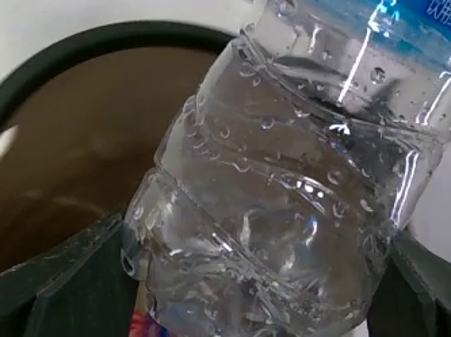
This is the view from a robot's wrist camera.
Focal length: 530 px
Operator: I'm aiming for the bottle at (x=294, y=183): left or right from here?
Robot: Right for the bottle at (x=294, y=183).
